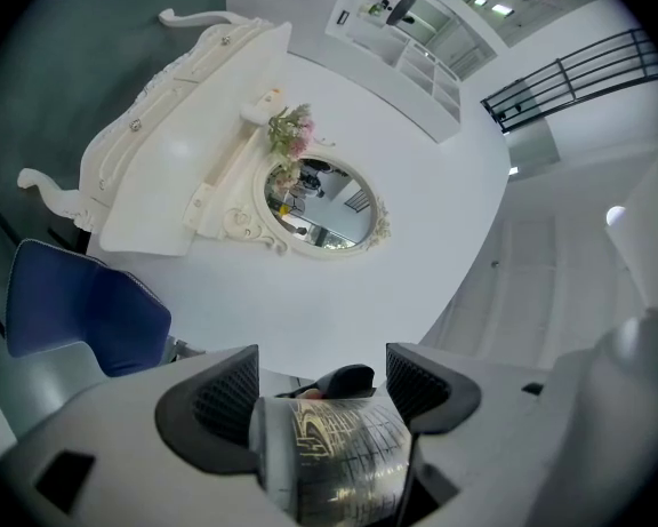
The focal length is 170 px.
Relative to the camera, the surface at <282, 284> sits at a depth of 0.728 meters.
Between the surface at <211, 300> and the surface at <433, 336>, the greater distance from the camera belongs to the surface at <433, 336>.
The surface at <193, 201> and the surface at <211, 300> are 0.406 meters apart.
The estimated depth of the surface at <193, 201> from the camera is 0.478 meters.
The surface at <192, 260> and the surface at <282, 284> sit about 0.402 meters from each other.
In this image, the depth of the surface at <250, 110> is roughly 0.480 meters.
